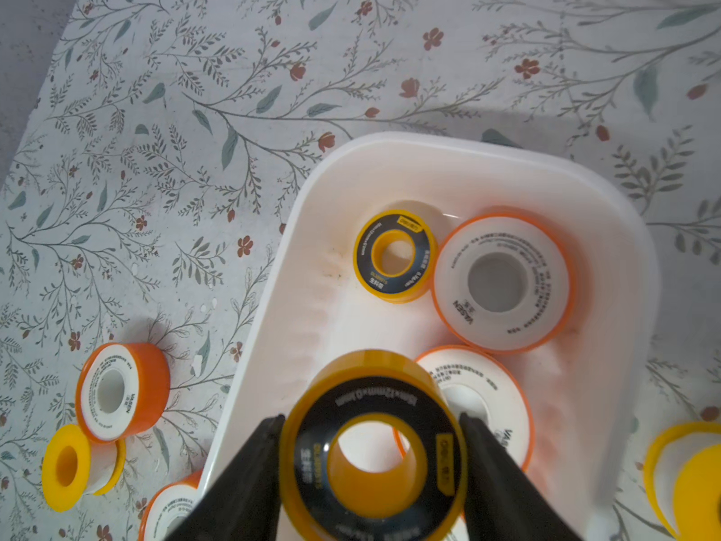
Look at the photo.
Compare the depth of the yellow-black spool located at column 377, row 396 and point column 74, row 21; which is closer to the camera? the yellow-black spool located at column 377, row 396
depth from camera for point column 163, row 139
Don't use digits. three hundred sixteen millimetres
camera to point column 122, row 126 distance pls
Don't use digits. three hundred forty-two millimetres
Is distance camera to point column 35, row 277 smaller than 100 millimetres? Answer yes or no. no
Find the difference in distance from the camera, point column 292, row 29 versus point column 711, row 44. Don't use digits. one hundred twelve millimetres
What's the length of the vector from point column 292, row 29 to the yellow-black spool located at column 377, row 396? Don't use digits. three hundred nineteen millimetres
